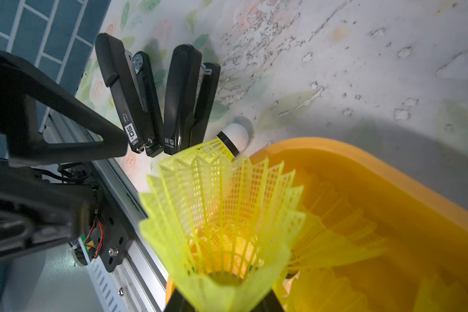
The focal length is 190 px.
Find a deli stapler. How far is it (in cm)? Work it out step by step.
Pixel: (127, 72)
Endpoints: (117, 38), (150, 156)
Span in the image = √((150 − 117)² + (156 − 38)²) = 123 px
True span ≈ 15.1 cm
Distance from the camera = focal length × true span ÷ span in the image = 190 × 15.1 ÷ 123 = 23.3 cm
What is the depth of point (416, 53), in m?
0.132
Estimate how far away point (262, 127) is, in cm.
18.3
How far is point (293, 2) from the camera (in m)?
0.180
